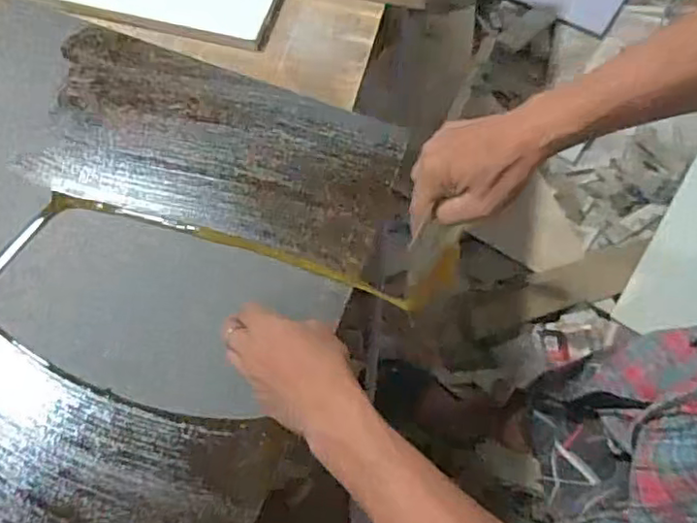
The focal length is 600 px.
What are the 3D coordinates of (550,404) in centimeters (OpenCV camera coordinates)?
(21.5, 14.9, 69.4)

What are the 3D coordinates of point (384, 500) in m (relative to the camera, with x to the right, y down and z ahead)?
(0.020, 0.143, 0.391)

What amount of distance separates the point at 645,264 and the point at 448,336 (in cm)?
45.4

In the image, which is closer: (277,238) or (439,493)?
(439,493)

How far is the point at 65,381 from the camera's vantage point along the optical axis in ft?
1.767

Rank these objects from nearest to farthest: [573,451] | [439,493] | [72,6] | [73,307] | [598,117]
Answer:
[439,493]
[598,117]
[73,307]
[573,451]
[72,6]

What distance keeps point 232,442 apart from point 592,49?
1698 millimetres

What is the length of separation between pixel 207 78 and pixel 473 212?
313 mm

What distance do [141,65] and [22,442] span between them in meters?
0.387

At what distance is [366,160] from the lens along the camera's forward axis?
584 mm

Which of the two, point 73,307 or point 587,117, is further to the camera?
point 73,307

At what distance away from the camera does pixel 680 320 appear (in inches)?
53.04

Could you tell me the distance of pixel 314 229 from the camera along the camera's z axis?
59.0cm

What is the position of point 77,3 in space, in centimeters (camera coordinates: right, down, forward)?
(-37.1, -35.2, 75.1)

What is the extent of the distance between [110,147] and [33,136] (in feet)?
0.306

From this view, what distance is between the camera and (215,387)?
1.820 ft

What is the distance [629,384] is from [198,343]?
39.5cm

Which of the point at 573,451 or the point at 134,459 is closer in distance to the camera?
the point at 134,459

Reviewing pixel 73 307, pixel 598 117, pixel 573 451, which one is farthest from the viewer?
pixel 573 451

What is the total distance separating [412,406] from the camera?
1.319m

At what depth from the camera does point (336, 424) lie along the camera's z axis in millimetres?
428

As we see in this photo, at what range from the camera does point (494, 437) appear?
1.304 metres

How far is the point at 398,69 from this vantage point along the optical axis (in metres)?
1.715
